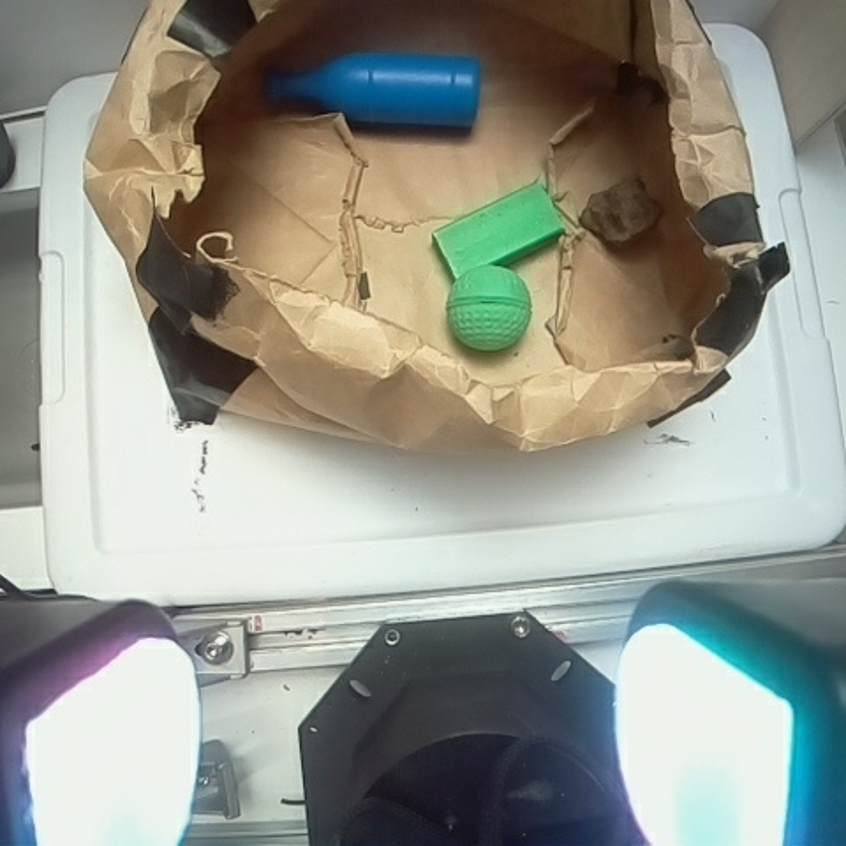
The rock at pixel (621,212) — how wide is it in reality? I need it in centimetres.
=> 3.2 cm
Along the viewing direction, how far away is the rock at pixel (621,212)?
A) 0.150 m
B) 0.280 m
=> B) 0.280 m
